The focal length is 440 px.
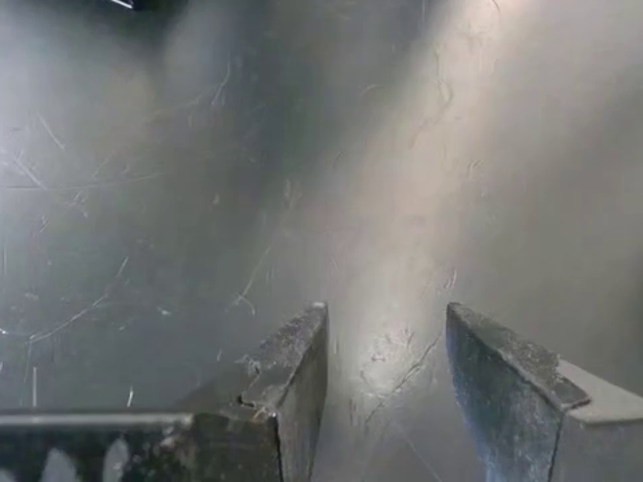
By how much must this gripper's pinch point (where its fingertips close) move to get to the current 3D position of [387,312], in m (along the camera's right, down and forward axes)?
(0.017, 0.016, 0.111)

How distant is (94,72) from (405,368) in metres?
0.23

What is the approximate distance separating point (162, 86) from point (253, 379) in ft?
0.74

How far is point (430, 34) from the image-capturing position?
276 millimetres

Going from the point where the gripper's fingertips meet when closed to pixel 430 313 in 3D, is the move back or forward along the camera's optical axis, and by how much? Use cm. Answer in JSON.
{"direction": "forward", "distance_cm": 11.2}

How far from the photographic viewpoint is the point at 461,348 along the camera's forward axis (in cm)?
9.1

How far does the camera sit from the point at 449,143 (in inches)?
9.94

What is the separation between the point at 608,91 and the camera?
27.3cm

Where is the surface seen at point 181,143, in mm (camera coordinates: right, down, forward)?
(-75, -53, 240)

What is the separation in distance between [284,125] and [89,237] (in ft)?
0.38

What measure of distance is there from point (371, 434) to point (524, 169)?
0.17m

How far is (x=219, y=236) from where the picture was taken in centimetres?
22.6

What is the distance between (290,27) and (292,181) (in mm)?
104

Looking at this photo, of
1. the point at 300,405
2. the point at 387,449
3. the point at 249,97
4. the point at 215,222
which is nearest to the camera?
the point at 300,405

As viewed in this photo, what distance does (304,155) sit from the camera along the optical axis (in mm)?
243

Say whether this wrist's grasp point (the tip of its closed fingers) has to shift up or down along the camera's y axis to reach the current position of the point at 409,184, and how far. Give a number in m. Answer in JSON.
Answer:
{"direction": "up", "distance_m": 0.052}

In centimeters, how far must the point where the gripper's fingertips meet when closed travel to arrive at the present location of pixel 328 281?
11.5

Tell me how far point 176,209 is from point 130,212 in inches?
0.88

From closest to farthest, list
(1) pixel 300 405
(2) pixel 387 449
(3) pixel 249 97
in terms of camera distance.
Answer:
(1) pixel 300 405, (2) pixel 387 449, (3) pixel 249 97

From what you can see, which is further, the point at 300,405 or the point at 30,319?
the point at 30,319

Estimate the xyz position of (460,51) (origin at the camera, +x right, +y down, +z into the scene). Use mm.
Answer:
(90, -122, 274)

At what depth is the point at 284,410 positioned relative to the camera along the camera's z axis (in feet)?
0.21

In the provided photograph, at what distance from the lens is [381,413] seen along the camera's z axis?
0.20 metres

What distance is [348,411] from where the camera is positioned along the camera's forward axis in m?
0.20

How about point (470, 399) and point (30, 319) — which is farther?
point (30, 319)

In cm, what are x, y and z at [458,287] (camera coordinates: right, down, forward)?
(7.3, 2.5, 22.6)

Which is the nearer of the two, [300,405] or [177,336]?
[300,405]
